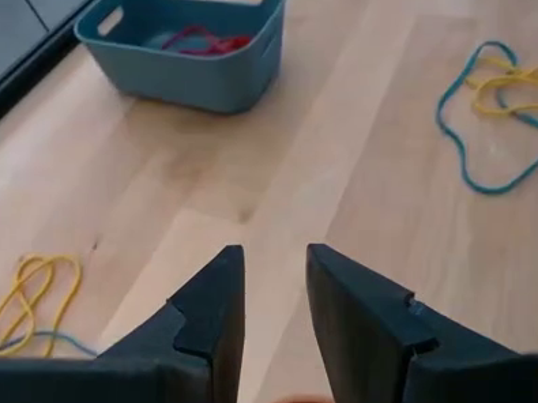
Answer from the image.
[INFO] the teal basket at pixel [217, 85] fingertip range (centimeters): 22.1
